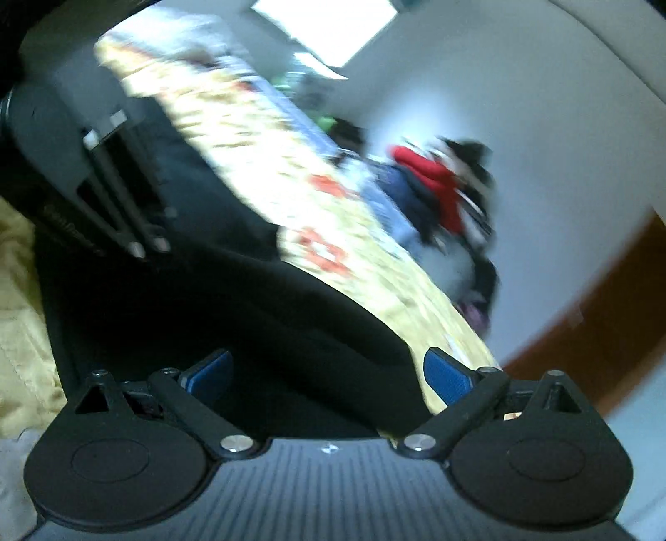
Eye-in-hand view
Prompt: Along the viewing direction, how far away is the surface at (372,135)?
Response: ~2.793 meters

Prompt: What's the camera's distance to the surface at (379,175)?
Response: ~1.877 meters

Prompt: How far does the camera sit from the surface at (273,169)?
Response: ~0.512 meters

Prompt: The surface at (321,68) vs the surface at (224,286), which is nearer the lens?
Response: the surface at (224,286)

